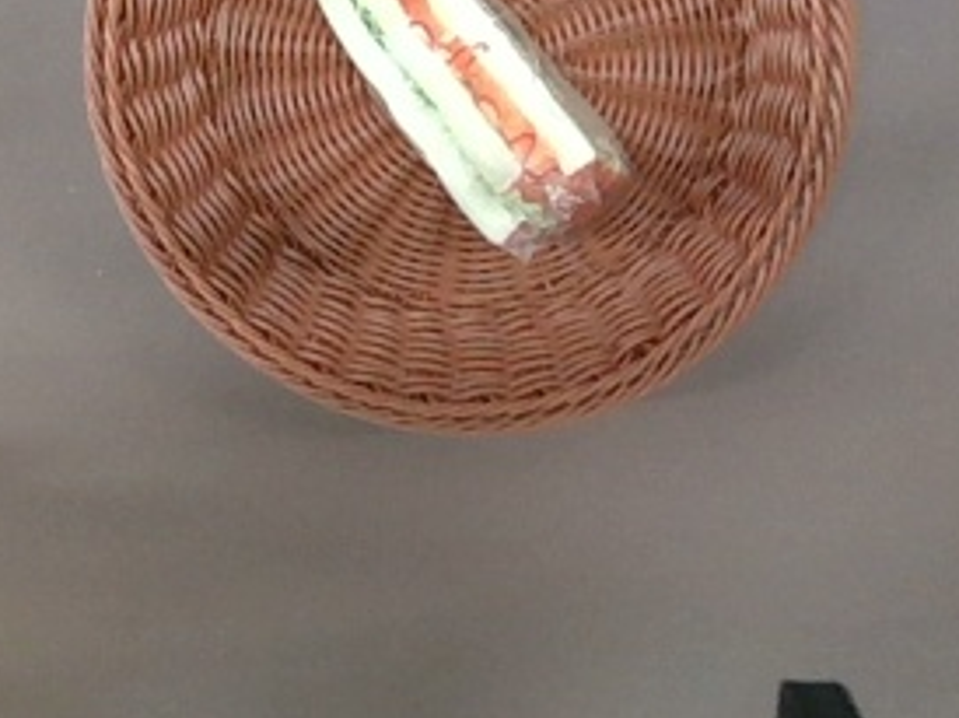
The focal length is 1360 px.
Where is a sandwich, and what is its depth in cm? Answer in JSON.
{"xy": [463, 85], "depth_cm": 47.3}
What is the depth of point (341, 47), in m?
0.55
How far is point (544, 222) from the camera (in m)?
0.46
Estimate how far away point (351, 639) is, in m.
0.65
